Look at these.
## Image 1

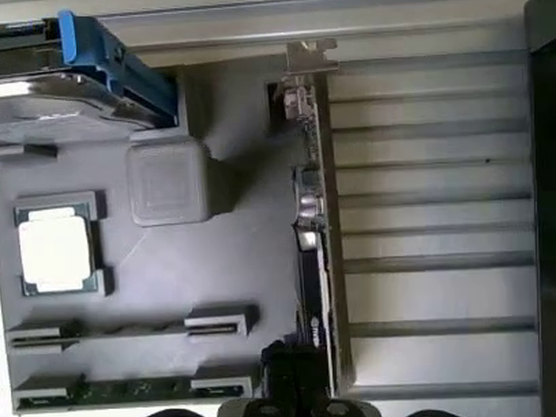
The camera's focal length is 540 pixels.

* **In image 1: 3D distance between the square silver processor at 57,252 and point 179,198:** 16.4 cm.
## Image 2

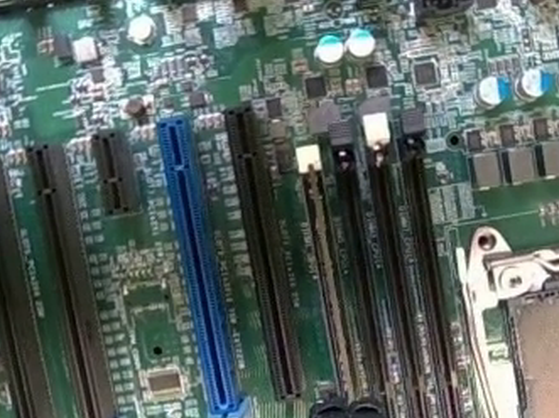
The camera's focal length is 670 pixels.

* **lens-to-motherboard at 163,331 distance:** 21.1 cm.
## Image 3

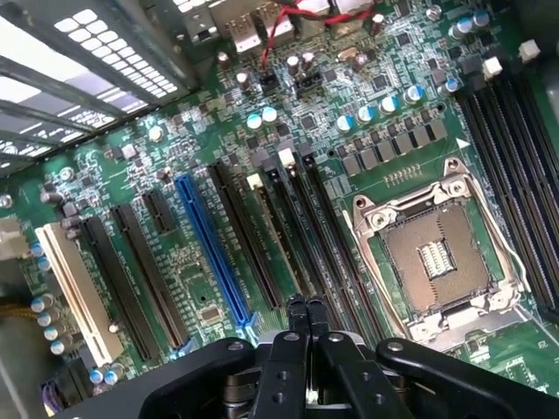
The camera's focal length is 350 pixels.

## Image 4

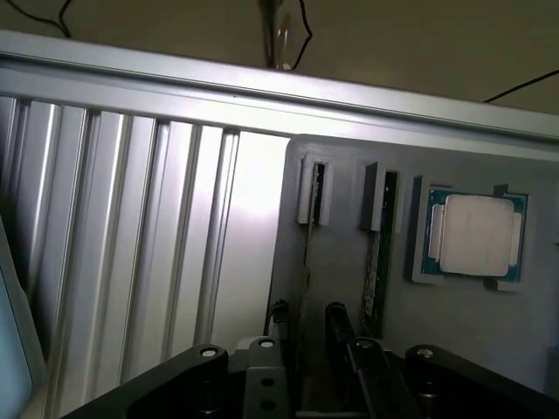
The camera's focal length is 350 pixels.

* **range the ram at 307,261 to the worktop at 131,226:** 10.2 cm.
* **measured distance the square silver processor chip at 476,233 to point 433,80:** 104.0 cm.
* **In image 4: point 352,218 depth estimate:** 19.2 cm.
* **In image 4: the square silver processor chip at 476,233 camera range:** 18.0 cm.
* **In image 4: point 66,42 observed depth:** 19.2 cm.
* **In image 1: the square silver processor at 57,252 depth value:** 31.2 cm.
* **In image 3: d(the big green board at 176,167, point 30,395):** 15.0 cm.
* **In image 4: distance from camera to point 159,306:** 19.8 cm.
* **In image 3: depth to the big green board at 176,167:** 19.9 cm.
